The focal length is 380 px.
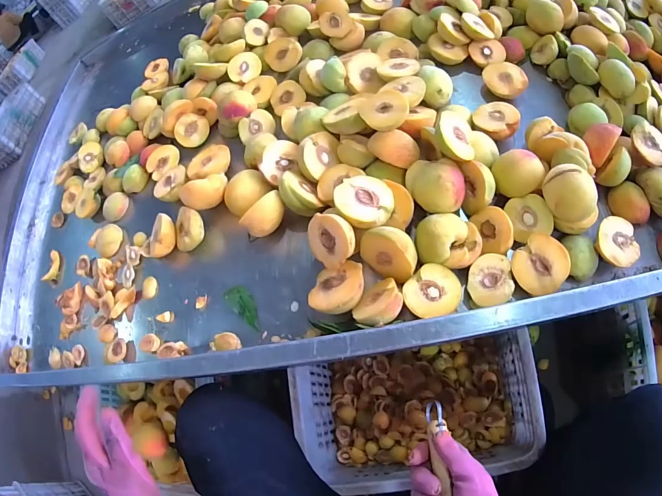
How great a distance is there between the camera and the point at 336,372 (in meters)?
0.705

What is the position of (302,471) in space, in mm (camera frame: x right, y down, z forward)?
(-43, 308, 457)

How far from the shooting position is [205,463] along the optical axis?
1.330 feet

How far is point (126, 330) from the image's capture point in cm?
52.9

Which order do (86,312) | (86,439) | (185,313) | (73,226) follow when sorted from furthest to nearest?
(73,226), (86,312), (185,313), (86,439)

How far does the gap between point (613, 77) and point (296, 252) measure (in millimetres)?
543

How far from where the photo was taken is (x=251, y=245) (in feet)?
1.727

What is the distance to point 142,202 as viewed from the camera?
62.9 centimetres

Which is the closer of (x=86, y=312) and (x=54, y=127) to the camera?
(x=86, y=312)

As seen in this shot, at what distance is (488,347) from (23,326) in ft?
3.235

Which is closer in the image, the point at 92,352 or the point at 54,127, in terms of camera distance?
the point at 92,352

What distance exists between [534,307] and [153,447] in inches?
21.38

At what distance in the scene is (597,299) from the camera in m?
0.322

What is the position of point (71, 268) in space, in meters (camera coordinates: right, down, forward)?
(-0.531, 0.025, 0.640)

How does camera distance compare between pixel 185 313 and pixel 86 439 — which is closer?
pixel 86 439

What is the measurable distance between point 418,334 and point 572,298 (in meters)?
0.170

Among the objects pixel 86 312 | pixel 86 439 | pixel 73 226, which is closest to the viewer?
pixel 86 439

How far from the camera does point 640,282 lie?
12.22 inches

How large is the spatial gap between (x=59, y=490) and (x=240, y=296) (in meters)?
1.023

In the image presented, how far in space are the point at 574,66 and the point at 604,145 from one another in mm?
169

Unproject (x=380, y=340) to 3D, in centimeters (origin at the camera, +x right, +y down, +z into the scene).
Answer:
(4.9, 9.2, 36.8)

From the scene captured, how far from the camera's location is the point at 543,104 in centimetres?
51.8

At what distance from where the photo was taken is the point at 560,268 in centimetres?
36.0
